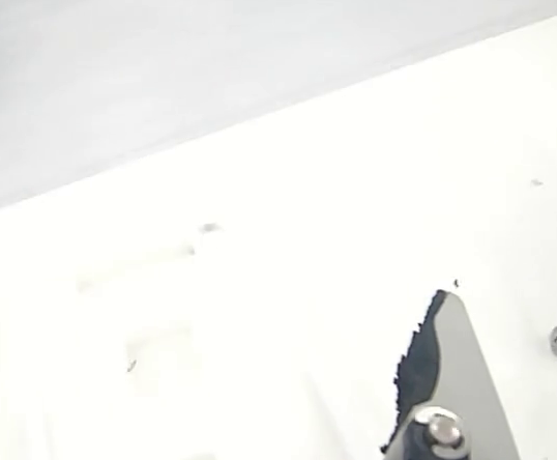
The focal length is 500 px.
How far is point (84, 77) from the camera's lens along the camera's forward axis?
1.575 metres

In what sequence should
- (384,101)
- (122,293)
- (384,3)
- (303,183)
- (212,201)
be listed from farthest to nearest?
(384,3) > (384,101) > (303,183) > (212,201) > (122,293)

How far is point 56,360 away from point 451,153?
15.17 inches

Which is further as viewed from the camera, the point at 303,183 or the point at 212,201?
the point at 303,183

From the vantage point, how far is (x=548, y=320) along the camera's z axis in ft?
1.268

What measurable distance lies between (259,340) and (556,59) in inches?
17.20

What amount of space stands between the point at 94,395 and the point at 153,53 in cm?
150.2

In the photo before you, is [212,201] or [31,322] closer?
[31,322]

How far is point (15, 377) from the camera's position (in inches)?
12.98

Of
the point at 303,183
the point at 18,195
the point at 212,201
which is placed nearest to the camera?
the point at 212,201

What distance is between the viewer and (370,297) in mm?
394

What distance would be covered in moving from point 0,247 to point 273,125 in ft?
0.937

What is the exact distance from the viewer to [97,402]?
1.059ft

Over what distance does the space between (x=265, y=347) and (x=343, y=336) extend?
0.059 meters

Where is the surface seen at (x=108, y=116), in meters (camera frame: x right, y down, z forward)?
(-0.512, -0.347, 1.466)

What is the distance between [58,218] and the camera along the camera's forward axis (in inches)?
16.42

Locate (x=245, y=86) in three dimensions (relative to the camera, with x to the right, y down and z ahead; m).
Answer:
(-0.098, -0.424, 1.514)

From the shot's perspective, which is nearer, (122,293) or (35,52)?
(122,293)

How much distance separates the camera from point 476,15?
5.510 feet

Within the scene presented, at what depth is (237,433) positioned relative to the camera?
32.1cm

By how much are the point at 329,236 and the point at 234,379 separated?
0.150m

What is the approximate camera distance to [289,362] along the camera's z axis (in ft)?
1.161

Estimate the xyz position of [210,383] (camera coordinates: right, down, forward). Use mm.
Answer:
(-46, 107, 337)
